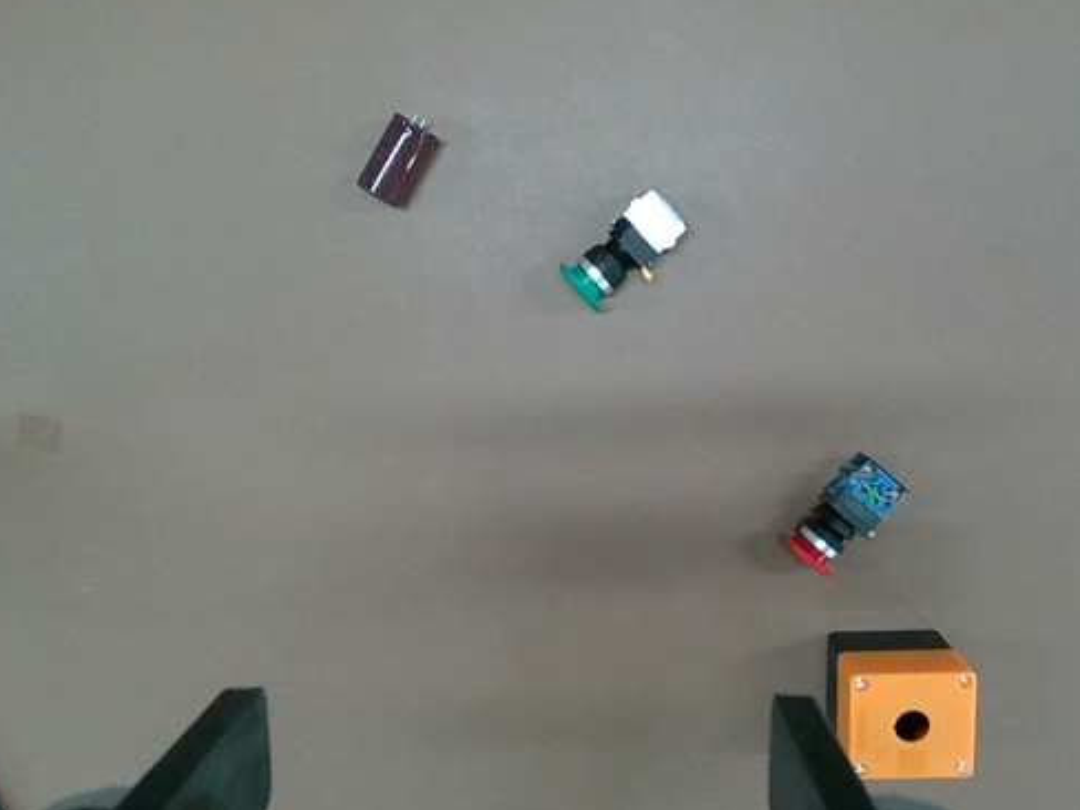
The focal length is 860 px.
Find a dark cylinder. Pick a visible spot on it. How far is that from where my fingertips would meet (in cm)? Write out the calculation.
Where the fingertips would meet: pixel (526, 713), depth ≈ 16.4 cm
Dark cylinder: pixel (408, 144), depth ≈ 52.5 cm
Forward = object depth − fingertip depth = 52.5 − 16.4 = 36.1 cm
Right of the fingertips ≈ -9.7 cm
Down from the fingertips ≈ -21.7 cm
Total distance = √(forward² + right² + down²) = √(36.1² + (-9.7)² + (-21.7)²) = 43.2 cm
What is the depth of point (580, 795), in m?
0.617
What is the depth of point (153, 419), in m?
0.587
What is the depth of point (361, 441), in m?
0.582
